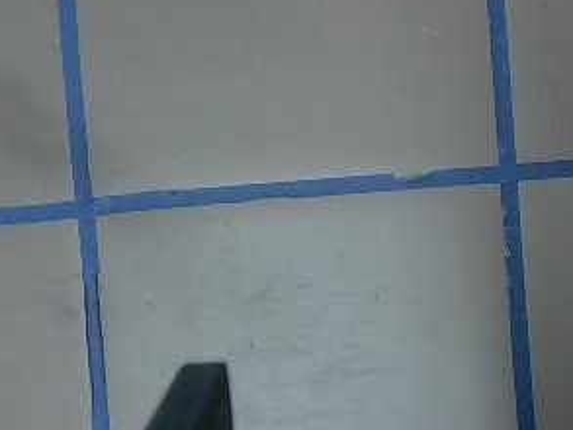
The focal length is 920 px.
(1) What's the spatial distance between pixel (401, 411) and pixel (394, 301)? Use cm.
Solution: ~6.1 cm
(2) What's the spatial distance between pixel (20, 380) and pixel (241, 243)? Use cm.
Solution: ~14.7 cm
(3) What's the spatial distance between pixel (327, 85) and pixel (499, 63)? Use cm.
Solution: ~9.6 cm
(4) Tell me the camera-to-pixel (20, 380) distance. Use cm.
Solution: It's 55.2 cm away.
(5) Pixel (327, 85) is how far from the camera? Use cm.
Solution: Somewhere near 50.9 cm.
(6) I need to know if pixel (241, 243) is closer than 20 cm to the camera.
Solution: no
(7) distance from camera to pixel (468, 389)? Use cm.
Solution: 50.7 cm.
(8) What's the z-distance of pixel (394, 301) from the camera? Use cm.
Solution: 51.1 cm or so.
